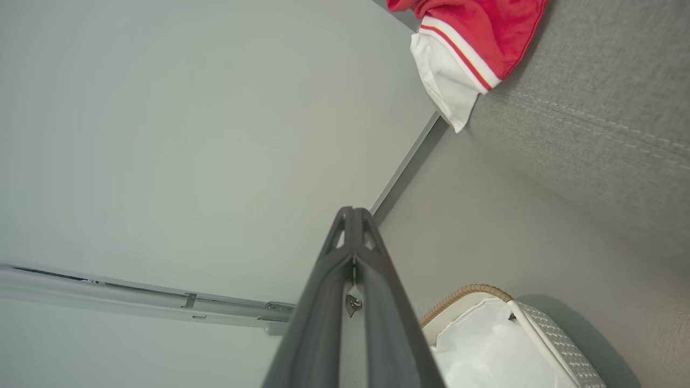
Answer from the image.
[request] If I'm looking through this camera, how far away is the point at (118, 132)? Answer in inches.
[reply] Estimated at 23.0 inches.
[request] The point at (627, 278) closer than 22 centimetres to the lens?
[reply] no
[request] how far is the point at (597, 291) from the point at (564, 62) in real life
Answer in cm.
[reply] Straight line: 39.1 centimetres.
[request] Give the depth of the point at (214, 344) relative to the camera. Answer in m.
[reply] Maybe 0.788 metres.
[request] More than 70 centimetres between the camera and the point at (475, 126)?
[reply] no
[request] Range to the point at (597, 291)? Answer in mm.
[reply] I'd estimate 388 millimetres.
